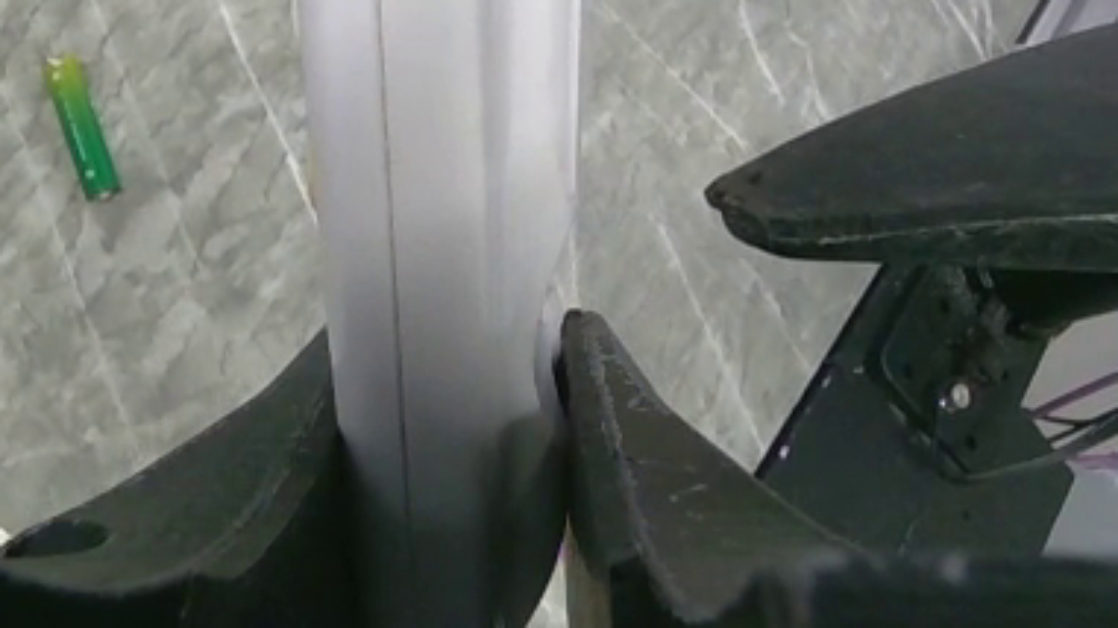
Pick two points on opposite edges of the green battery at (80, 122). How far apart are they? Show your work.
Actual size ≈ 4.3 cm
Edges: (58, 57), (105, 197)
Size in the image = √((105 - 58)² + (197 - 57)²) = 148 px
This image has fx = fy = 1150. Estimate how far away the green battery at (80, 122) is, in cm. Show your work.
Depth = focal length × actual size / size in the image = 1150 × 4.3 / 148 = 33.4 cm
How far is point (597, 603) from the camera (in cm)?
7.9
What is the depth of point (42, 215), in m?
0.325
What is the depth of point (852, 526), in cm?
42.8
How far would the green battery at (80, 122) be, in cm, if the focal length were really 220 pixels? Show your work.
Depth = focal length × actual size / size in the image = 220 × 4.3 / 148 = 6.4 cm
